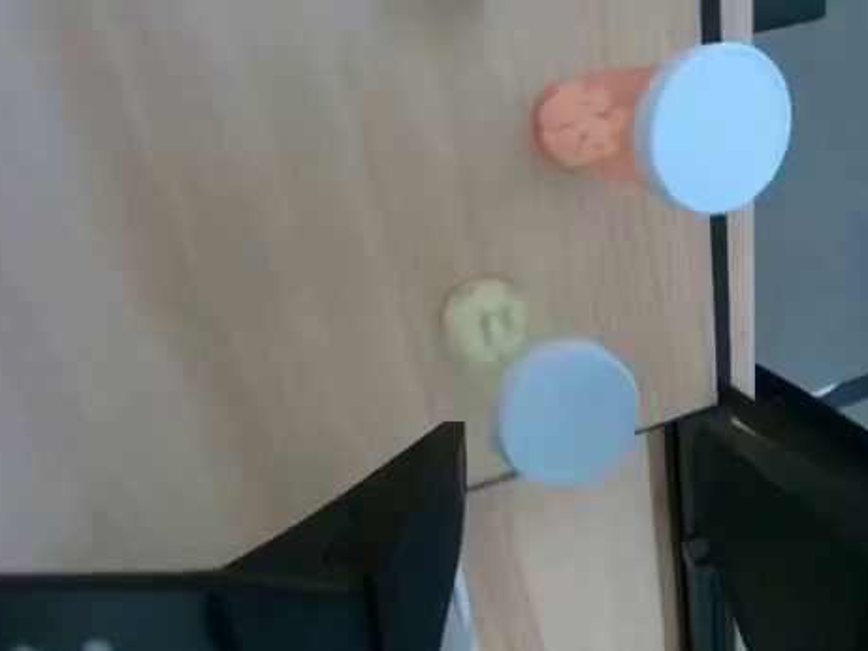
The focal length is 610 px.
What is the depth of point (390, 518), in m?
0.068
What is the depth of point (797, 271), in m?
1.238
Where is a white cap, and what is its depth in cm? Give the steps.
Position in the image: (712, 111)
Endpoints: (712, 44), (712, 213)
Apparent size = 213 - 44 = 169 px
Actual size ~ 2.5 cm
Depth = focal length * actual size / apparent size = 610 * 2.5 / 169 = 9.0 cm
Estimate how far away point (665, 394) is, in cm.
19.0
